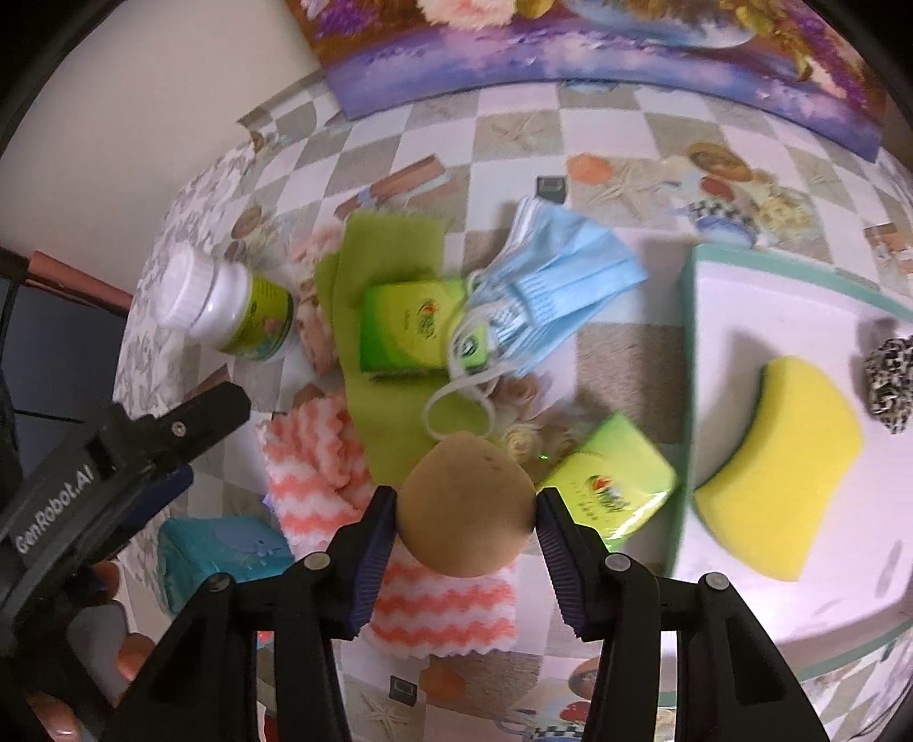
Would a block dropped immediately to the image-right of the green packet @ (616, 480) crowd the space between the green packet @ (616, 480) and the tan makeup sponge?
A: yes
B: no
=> B
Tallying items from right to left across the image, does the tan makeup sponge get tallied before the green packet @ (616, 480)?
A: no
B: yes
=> A
